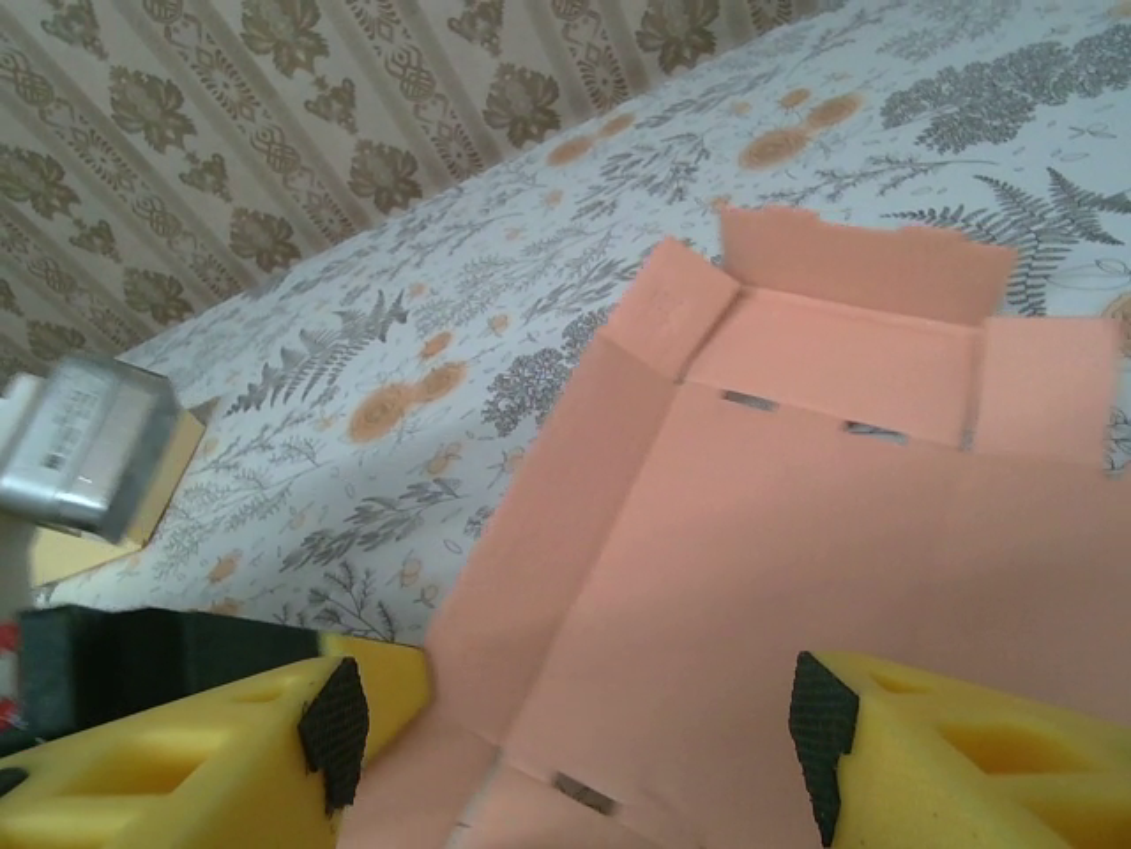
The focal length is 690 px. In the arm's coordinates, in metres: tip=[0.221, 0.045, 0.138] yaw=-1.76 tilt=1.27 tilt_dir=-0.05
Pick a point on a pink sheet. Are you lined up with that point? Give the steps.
Pink sheet: at (796, 513)
Where the gripper would land if lowered vertically: below the image
Error right in the image ≈ 0.028 m
Error up in the image ≈ 0.099 m
Image right, in the arm's axes = (cos(yaw), sin(yaw)) = (cos(-1.76), sin(-1.76)) = (-0.188, -0.982)
Image up, in the arm's axes = (-sin(yaw), cos(yaw)) = (0.982, -0.188)
Move = error right · image right + error up · image up = 0.028 · (-0.188, -0.982) + 0.099 · (0.982, -0.188) = (0.092, -0.046) m
Goal = tip + move = (0.221, 0.045) + (0.092, -0.046) = (0.313, -0.001) m
Length of the move = √(0.092² + (-0.046)²) = 0.103 m
Lined up (within 0.02 m)? 0.103 ≥ 0.02, so no
